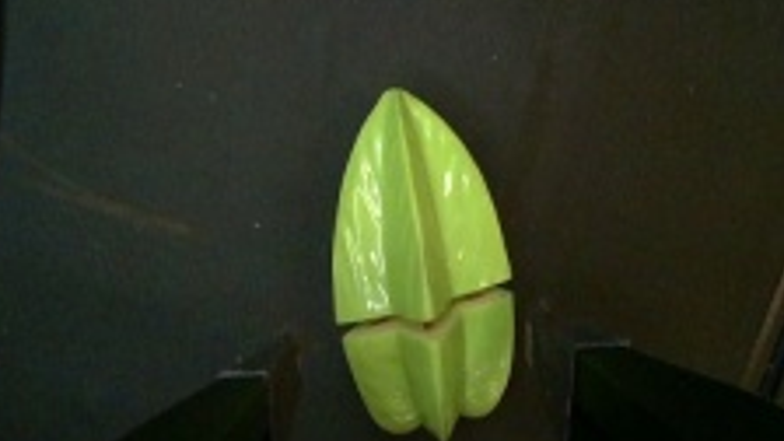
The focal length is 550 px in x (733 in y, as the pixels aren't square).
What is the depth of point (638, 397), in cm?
9.2
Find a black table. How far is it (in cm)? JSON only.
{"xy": [614, 57], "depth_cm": 17.8}
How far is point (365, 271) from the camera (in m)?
0.163
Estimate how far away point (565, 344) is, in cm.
11.9
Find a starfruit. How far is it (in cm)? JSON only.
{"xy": [421, 267], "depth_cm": 15.7}
